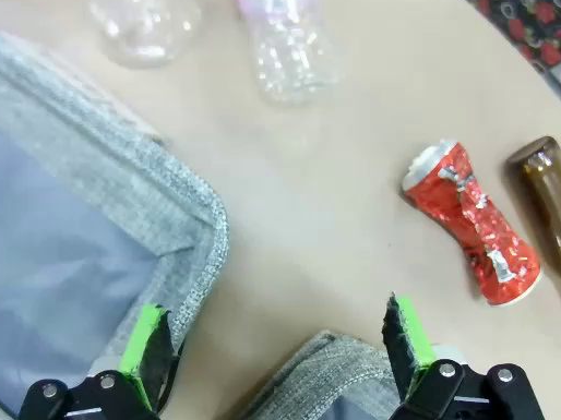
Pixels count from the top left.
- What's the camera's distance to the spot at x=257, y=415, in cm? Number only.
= 21.8
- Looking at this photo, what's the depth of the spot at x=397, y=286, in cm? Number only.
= 28.0
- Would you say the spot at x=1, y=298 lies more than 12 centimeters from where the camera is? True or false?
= True
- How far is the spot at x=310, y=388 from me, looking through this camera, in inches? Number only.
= 7.7
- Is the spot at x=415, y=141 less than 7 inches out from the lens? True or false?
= False
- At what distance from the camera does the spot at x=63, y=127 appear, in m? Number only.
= 0.234
